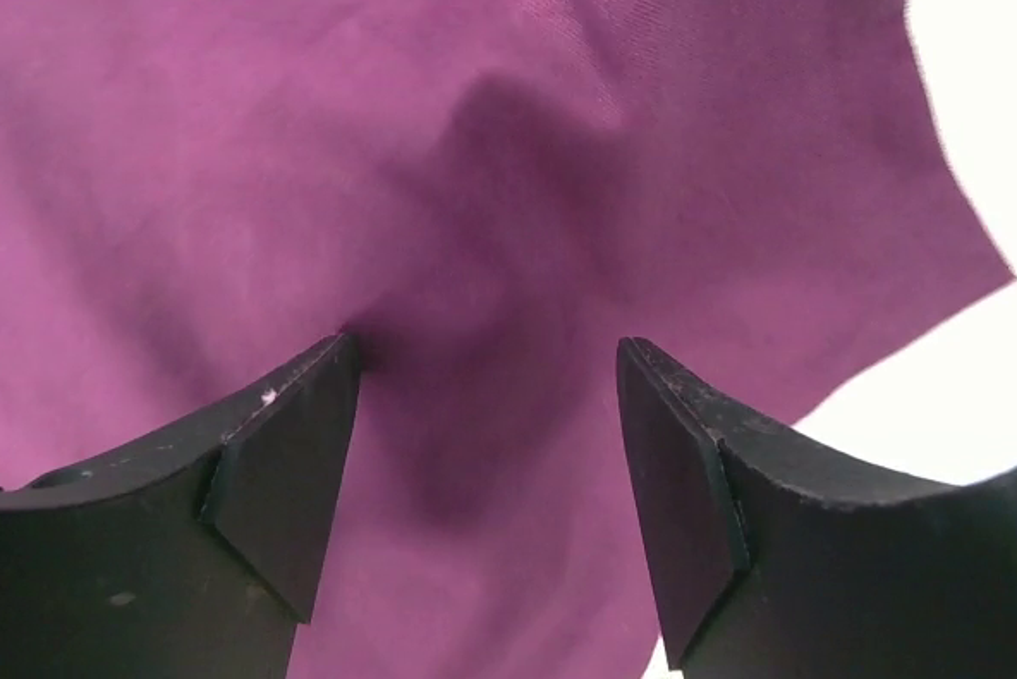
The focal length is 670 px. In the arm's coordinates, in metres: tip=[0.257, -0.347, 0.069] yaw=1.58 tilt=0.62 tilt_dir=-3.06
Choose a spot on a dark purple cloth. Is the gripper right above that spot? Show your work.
Dark purple cloth: at (500, 112)
Spot straight below the gripper: (489, 330)
Error right in the image ≈ 0.003 m
Error up in the image ≈ 0.051 m
Image right, in the arm's axes = (cos(yaw), sin(yaw)) = (cos(1.58), sin(1.58)) = (-0.009, 1.000)
Image up, in the arm's axes = (-sin(yaw), cos(yaw)) = (-1.000, -0.009)
Move = error right × image right + error up × image up = 0.003 × (-0.009, 1.000) + 0.051 × (-1.000, -0.009) = (-0.051, 0.003) m
Goal = tip + move = (0.257, -0.347) + (-0.051, 0.003) = (0.206, -0.344) m
Length of the move = √((-0.051)² + 0.003²) = 0.051 m
Lined up (within 0.02 m)? 0.051 ≥ 0.02, so no
